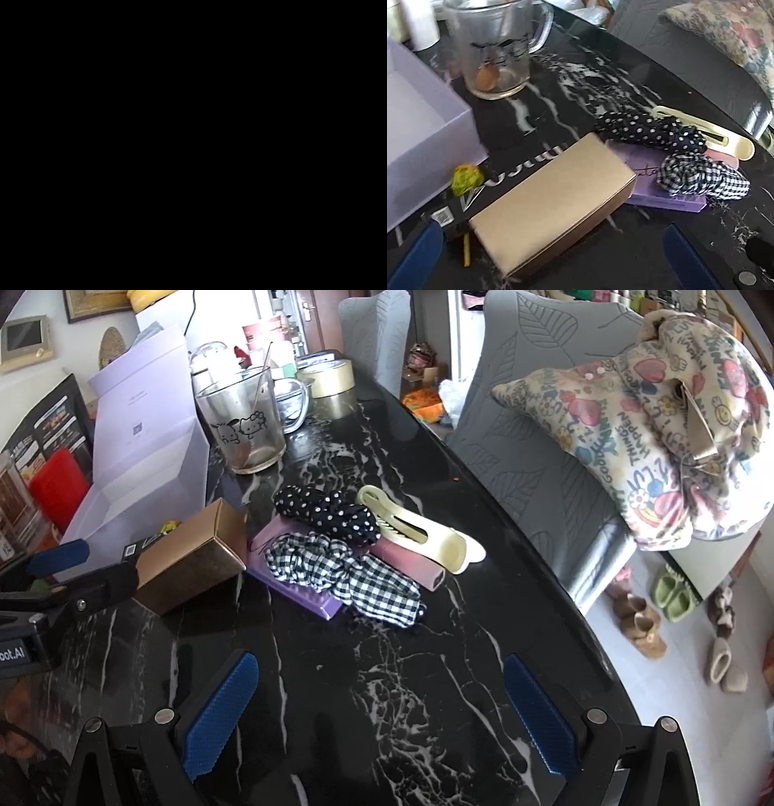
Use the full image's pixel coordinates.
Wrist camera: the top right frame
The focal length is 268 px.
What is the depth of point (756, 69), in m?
0.293
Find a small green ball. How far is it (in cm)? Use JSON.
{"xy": [466, 178], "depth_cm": 19.2}
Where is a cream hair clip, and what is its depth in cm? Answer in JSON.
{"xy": [708, 127], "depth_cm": 21.7}
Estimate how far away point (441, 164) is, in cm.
19.6
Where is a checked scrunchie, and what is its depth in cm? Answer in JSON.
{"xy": [704, 181], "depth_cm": 17.3}
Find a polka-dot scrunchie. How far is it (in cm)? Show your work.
Location: (651, 129)
Edges: (648, 146), (655, 117)
Span in pixels = sqrt((655 - 648)^2 + (146 - 117)^2) = 30 px
Actual span: about 2.5 cm
Distance from the camera = focal length * actual span / span in pixels = 268 * 2.5 / 30 = 22.3 cm
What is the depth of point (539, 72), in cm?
31.9
